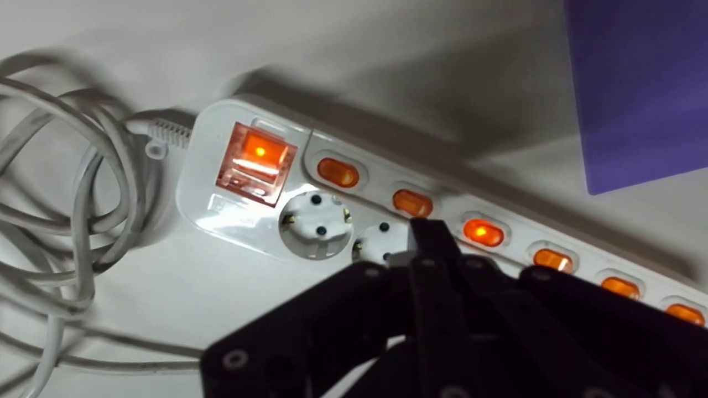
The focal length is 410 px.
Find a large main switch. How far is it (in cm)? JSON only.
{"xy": [257, 162], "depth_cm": 20.4}
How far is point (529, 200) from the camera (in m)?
0.251
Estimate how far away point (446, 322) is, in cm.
9.2
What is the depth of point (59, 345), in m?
0.257
